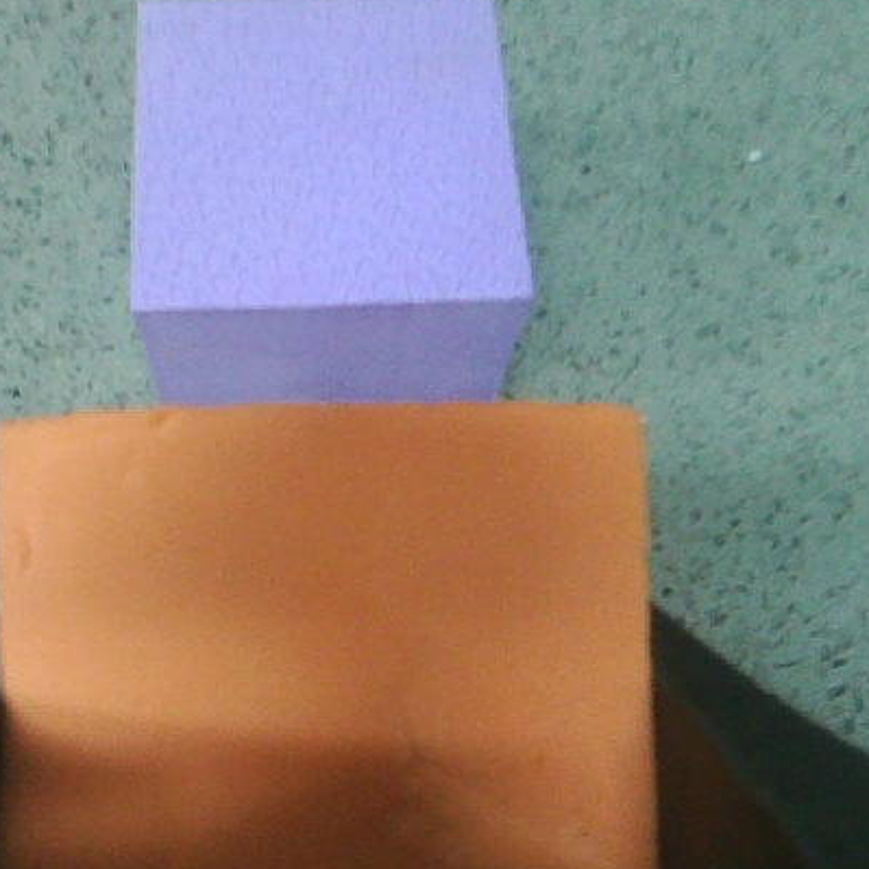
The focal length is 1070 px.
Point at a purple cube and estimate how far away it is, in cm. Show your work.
Pixel: (332, 247)
Edge pixels: (134, 200), (519, 194)
Size in pixels = √((519 − 134)² + (200 − 194)²) = 385 px
Real size ≈ 5.9 cm
Distance from the camera = focal length × real size ÷ size in pixels = 1070 × 5.9 ÷ 385 = 16.4 cm
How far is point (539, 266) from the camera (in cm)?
22.6
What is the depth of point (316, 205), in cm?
16.2
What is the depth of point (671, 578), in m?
0.199
